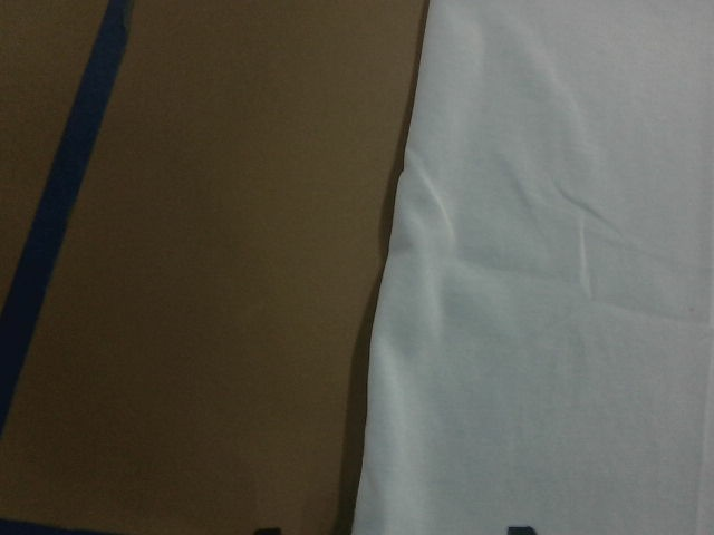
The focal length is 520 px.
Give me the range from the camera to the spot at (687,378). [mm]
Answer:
203 mm
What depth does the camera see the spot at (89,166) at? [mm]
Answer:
169 mm
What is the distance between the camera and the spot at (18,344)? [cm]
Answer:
15.5 cm
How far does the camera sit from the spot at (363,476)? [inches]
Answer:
6.7 in
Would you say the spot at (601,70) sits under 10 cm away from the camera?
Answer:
no
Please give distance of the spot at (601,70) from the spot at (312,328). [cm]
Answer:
16.4 cm
